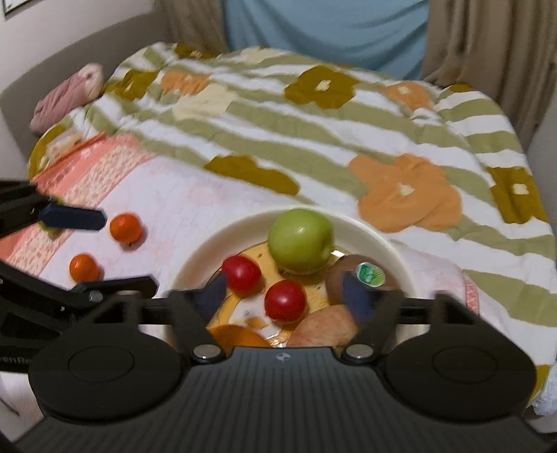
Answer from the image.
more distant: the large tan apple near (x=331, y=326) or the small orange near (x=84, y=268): small orange
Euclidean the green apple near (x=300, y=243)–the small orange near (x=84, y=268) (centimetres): 22.0
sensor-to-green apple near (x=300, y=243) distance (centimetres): 19.2
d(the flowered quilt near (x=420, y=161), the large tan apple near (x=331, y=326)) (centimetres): 57.4
